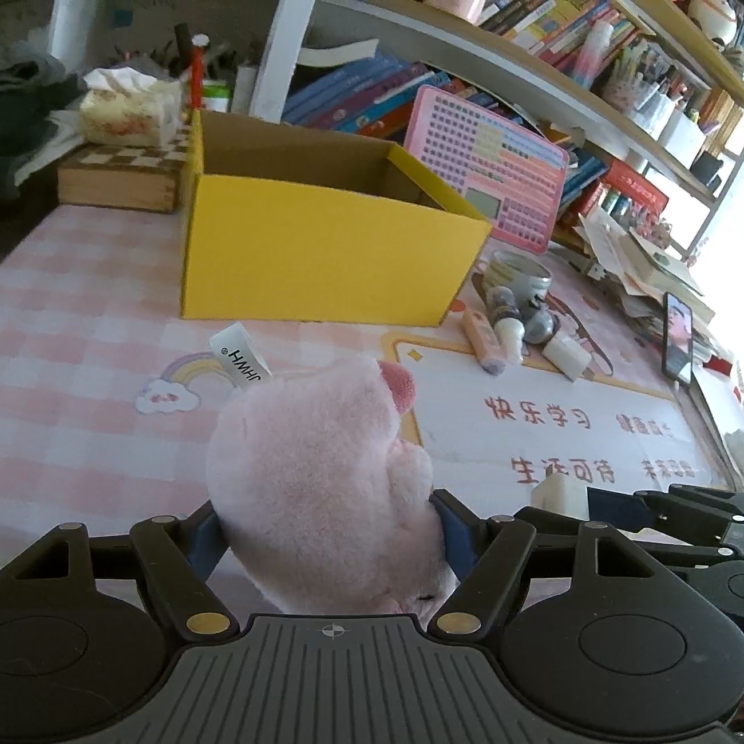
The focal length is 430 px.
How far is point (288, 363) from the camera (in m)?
0.32
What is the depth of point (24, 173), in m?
0.35
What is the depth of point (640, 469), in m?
0.37
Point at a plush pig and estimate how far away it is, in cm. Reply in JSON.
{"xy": [316, 486], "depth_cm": 11.1}
